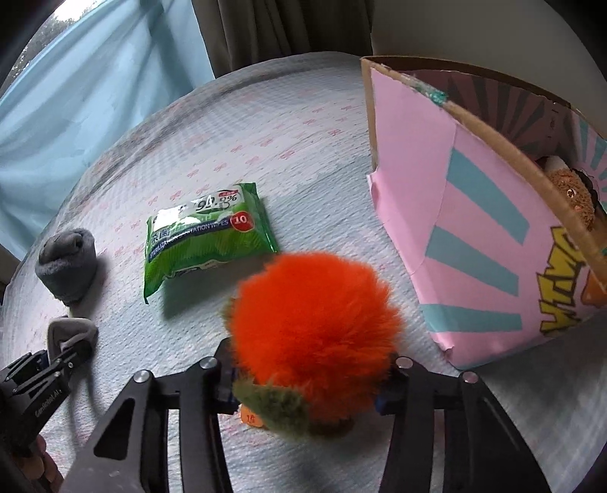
* **range to the white bedspread @ (303, 133):** 23.5 centimeters
* **the orange fluffy pom-pom @ (315, 334) distance to camera:** 7.2 centimeters
* **the surface at (287, 146) range from camera:** 22.3 centimeters
* **depth of the surface at (433, 124):** 6.2 centimeters
* **the surface at (187, 187) z distance from camera:** 22.2 centimeters
* **the surface at (253, 59) depth (from camera):** 48.5 centimeters
* **the surface at (452, 192) camera distance:** 6.6 centimeters
* **the surface at (364, 422) distance to camera:** 9.0 centimeters
